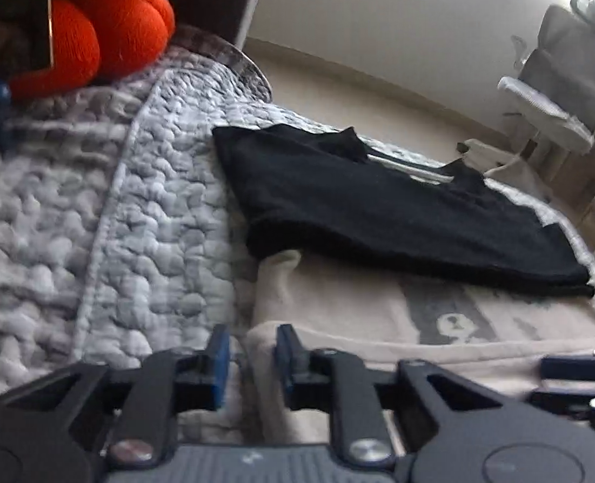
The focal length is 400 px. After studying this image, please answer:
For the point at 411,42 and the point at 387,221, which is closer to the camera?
the point at 387,221

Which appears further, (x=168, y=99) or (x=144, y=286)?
(x=168, y=99)

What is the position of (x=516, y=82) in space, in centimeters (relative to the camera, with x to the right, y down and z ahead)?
(95.8, -66.6, 145.8)

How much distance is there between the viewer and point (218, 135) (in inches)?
11.88

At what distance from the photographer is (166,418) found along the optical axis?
0.068m

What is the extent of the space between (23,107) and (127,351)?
273 millimetres

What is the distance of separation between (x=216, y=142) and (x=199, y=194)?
56 mm

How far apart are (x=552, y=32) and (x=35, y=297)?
221.6 cm

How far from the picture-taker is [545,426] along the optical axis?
6.3 centimetres

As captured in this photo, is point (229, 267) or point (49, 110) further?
point (49, 110)

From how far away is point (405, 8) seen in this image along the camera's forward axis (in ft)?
5.958

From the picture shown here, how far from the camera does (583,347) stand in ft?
0.933

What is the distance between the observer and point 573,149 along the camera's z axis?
1.356m

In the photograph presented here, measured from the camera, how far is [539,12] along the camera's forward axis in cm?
175.4

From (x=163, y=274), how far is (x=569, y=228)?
1.875ft

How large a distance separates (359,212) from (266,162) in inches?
2.93

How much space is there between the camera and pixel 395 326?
0.233 meters

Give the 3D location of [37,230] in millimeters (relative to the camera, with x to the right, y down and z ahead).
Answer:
(-159, -6, 212)

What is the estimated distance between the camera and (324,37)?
6.308 ft

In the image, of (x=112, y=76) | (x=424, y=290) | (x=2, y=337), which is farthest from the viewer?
(x=112, y=76)

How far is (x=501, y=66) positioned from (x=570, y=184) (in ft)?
2.647

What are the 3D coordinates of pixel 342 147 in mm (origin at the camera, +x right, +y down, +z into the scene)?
(43, -87, 366)

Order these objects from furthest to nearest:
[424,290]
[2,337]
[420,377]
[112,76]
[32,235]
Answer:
[112,76] > [424,290] > [32,235] > [2,337] > [420,377]
